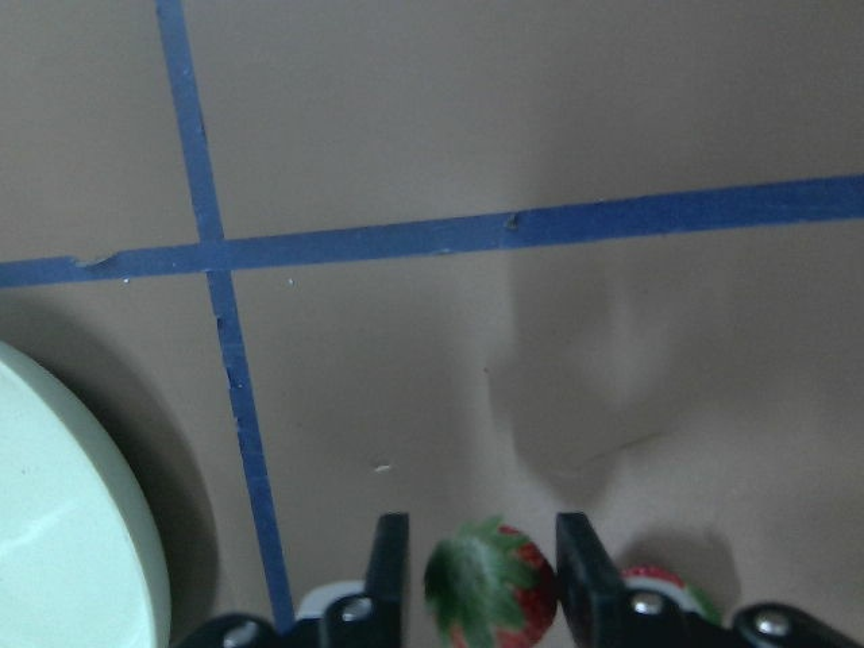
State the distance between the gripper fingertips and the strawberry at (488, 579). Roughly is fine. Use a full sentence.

The separation between the fingertips and the strawberry at (488, 579) measures 2 cm.

